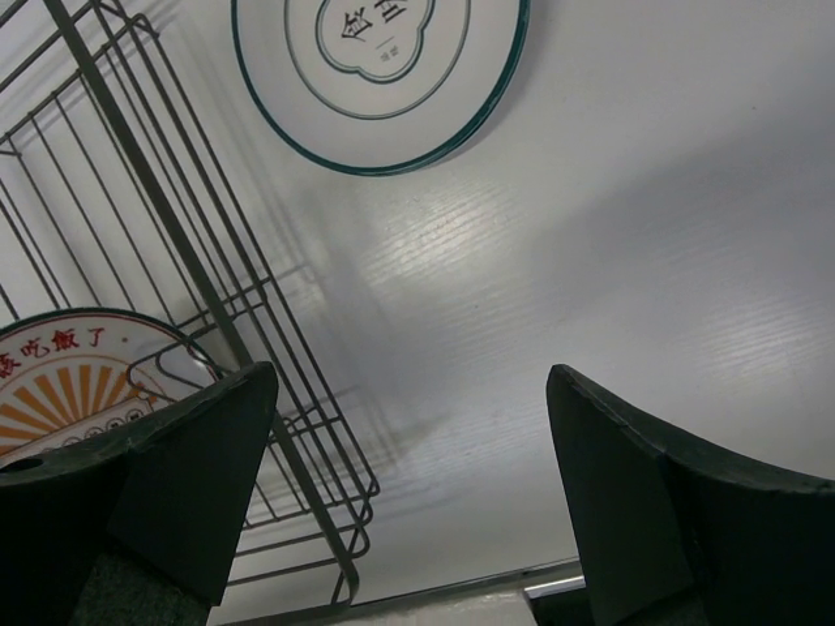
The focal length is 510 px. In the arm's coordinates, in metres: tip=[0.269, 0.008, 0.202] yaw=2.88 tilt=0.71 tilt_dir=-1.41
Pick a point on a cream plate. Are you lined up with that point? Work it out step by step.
Cream plate: pixel (372, 85)
Where the gripper would land, going straight down: (520, 275)
Error right in the image ≈ -0.095 m
Error up in the image ≈ 0.115 m
Image right, in the arm's axes = (cos(yaw), sin(yaw)) = (cos(2.88), sin(2.88)) = (-0.966, 0.259)
Image up, in the arm's axes = (-sin(yaw), cos(yaw)) = (-0.259, -0.966)
Move = error right · image right + error up · image up = -0.095 · (-0.966, 0.259) + 0.115 · (-0.259, -0.966) = (0.062, -0.136) m
Target = tip + move = (0.269, 0.008) + (0.062, -0.136) = (0.331, -0.128) m
Length of the move = √(0.062² + (-0.136)²) = 0.149 m
Lined up (within 0.02 m)? 0.149 ≥ 0.02, so no
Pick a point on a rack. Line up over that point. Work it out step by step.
Rack: pixel (125, 215)
Where the gripper would land, going straight down: (520, 275)
Error right in the image ≈ -0.308 m
Error up in the image ≈ 0.032 m
Image right, in the arm's axes = (cos(yaw), sin(yaw)) = (cos(2.88), sin(2.88)) = (-0.966, 0.259)
Image up, in the arm's axes = (-sin(yaw), cos(yaw)) = (-0.259, -0.966)
Move = error right · image right + error up · image up = -0.308 · (-0.966, 0.259) + 0.032 · (-0.259, -0.966) = (0.289, -0.111) m
Target = tip + move = (0.269, 0.008) + (0.289, -0.111) = (0.558, -0.103) m
Length of the move = √(0.289² + (-0.111)²) = 0.310 m
Lined up to begin with (within 0.02 m)? 0.310 ≥ 0.02, so no
